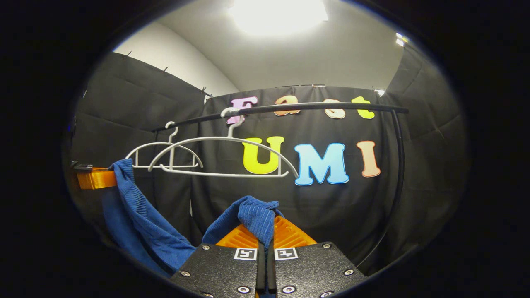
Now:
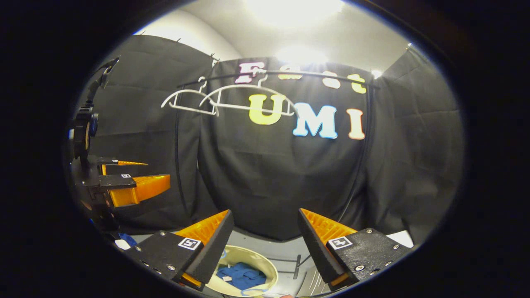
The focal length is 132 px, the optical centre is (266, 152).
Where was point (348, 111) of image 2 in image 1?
[358, 144]
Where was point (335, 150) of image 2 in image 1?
[348, 196]
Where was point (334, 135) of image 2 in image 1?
[346, 179]
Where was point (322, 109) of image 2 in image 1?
[328, 149]
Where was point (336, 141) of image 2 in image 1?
[347, 185]
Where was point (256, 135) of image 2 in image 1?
[252, 188]
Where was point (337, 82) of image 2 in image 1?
[342, 111]
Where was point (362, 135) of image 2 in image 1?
[377, 171]
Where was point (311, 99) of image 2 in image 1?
[313, 137]
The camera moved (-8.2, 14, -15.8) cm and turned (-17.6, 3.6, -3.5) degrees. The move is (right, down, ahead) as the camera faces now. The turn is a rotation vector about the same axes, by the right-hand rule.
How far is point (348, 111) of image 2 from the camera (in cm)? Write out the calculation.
Match in image 1: (358, 144)
Lens distortion: too large to triangulate
Depth by eye ≈ 96.6 cm
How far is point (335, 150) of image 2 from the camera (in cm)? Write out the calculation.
Match in image 1: (348, 196)
Lens distortion: too large to triangulate
Depth by eye ≈ 98.5 cm
